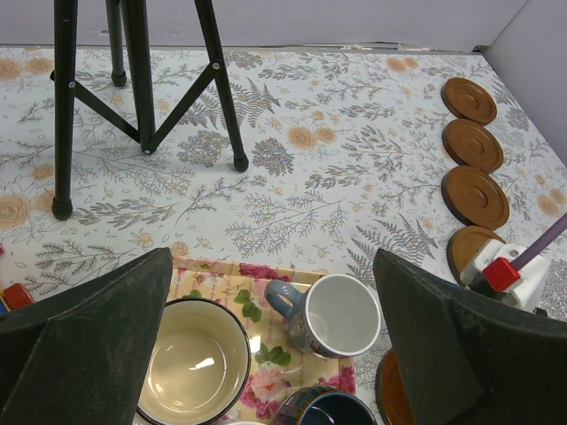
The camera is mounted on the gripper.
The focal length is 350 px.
How far off is the surface at (365, 236) from whoever took this picture?

44.5 centimetres

What's the depth of the surface at (467, 32) in this frame?

72.7 centimetres

i need the depth for the surface at (92, 263)

34.6 centimetres

In this picture, how far from the camera is the surface at (320, 266)?

40.9 centimetres

Looking at this photo, is the surface at (455, 251) farther from the camera than the surface at (353, 19)? Write 1 for yes and 0 for no.

0

In this picture, how far from the camera is the surface at (99, 158)?

40.2 centimetres

